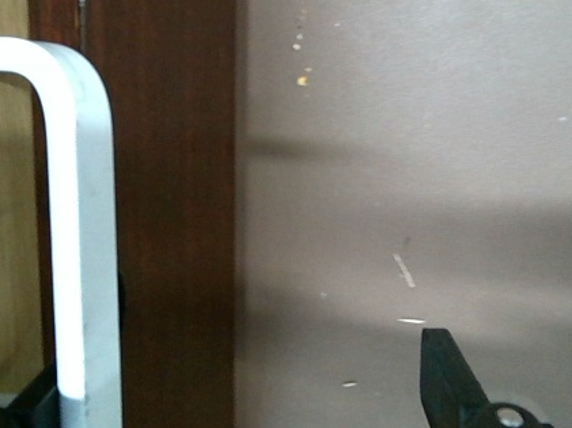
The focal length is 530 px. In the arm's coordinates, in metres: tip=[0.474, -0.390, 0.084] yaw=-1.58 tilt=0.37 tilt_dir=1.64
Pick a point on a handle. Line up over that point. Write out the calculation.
Handle: pixel (76, 116)
Going straight down, the gripper lands at: (349, 249)
Error right in the image: about -0.015 m
Error up in the image: about 0.074 m
Image right, in the arm's axes = (cos(yaw), sin(yaw)) = (cos(-1.58), sin(-1.58)) = (-0.009, -1.000)
Image up, in the arm's axes = (-sin(yaw), cos(yaw)) = (1.000, -0.009)
Move = error right * image right + error up * image up = -0.015 * (-0.009, -1.000) + 0.074 * (1.000, -0.009) = (0.074, 0.014) m
New position = tip + move = (0.474, -0.390) + (0.074, 0.014) = (0.548, -0.376) m
Length of the move = sqrt(0.074^2 + 0.014^2) = 0.075 m
Lined up already (within 0.02 m)? 0.075 >= 0.02, so no
